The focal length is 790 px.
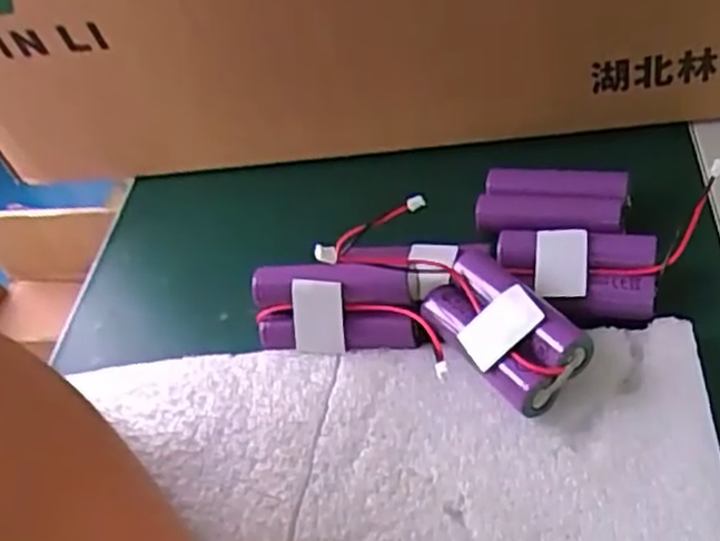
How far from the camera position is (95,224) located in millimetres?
1054

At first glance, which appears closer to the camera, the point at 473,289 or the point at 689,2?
the point at 473,289

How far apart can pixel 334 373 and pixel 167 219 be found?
16.9cm

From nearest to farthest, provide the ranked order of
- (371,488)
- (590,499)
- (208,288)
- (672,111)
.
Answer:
(590,499) < (371,488) < (672,111) < (208,288)

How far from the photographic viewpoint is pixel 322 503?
27.7 centimetres

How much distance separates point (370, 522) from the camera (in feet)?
0.877

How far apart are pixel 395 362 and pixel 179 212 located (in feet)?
0.595

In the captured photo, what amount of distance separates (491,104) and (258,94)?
0.573 feet

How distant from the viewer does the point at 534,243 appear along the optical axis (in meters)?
0.327

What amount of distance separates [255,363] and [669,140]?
0.762 feet

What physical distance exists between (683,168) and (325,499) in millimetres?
236

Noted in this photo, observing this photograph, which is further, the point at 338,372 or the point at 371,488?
the point at 338,372

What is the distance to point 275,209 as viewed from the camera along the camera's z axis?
1.460 ft

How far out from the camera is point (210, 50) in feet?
1.303

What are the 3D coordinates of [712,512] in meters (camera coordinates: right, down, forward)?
(0.112, 0.077, 0.234)

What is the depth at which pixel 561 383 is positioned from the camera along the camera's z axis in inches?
10.73

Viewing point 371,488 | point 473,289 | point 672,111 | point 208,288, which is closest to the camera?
point 371,488

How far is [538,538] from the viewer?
24.6cm

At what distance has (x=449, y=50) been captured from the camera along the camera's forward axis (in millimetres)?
472

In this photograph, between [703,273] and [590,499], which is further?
[703,273]

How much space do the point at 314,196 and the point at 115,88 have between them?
10.6 cm

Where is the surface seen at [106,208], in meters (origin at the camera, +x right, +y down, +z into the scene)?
(-0.298, -0.071, 1.039)

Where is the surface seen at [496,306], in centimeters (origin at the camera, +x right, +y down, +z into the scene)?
(5.1, 1.3, 29.0)
